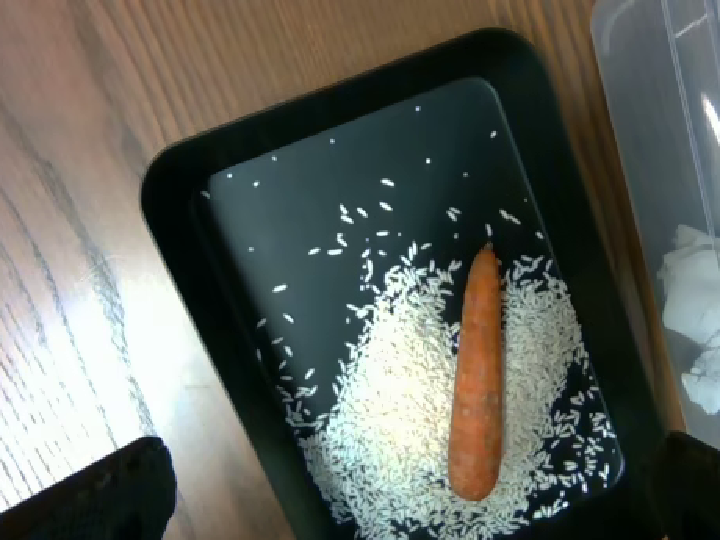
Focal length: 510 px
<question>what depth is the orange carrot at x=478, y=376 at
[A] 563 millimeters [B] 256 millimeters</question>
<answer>[B] 256 millimeters</answer>
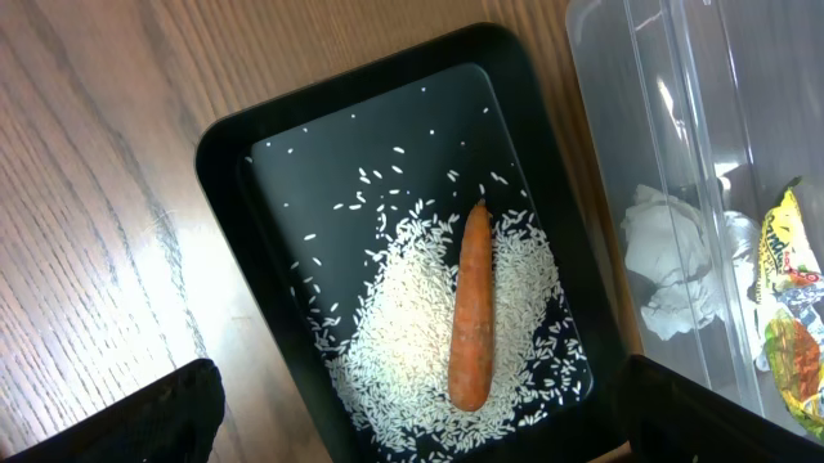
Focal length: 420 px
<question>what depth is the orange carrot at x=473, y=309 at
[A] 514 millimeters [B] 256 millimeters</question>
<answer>[B] 256 millimeters</answer>
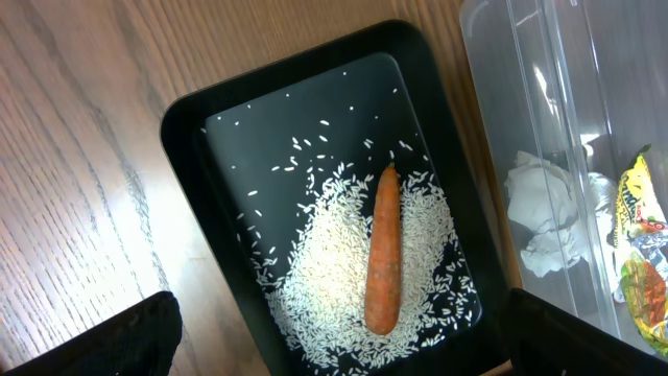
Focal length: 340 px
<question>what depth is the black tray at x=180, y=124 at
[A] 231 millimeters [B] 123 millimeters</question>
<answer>[A] 231 millimeters</answer>
